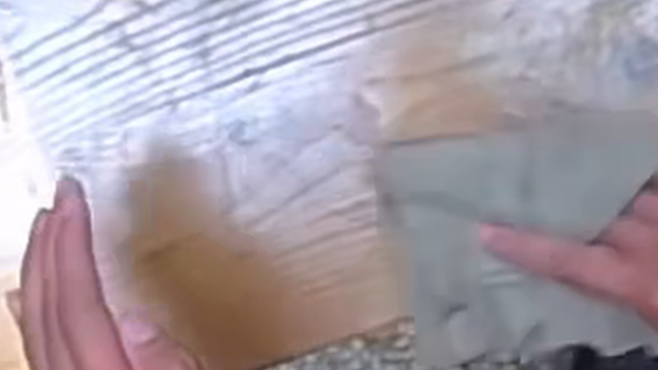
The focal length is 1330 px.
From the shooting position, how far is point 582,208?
1.981 feet

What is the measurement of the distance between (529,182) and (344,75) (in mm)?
104

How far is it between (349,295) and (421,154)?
87 millimetres

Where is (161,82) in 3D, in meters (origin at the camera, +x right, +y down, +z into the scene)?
(-0.080, -0.049, 0.649)

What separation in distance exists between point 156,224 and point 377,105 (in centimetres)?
13.3

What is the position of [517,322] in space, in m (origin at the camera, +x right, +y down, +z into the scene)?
(0.091, 0.066, 0.636)

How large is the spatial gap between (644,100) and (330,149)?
15.4cm

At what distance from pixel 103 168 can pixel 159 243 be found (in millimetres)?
56

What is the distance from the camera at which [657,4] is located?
0.629 m

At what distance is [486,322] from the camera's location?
2.102ft

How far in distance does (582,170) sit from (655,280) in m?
0.061

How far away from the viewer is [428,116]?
0.642 meters

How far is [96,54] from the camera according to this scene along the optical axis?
2.122ft

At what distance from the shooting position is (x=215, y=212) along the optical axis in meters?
0.662

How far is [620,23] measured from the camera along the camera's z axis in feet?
2.073

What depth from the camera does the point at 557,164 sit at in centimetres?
60.6

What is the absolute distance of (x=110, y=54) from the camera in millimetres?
646

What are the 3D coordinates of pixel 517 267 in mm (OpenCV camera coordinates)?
(88, 39, 619)
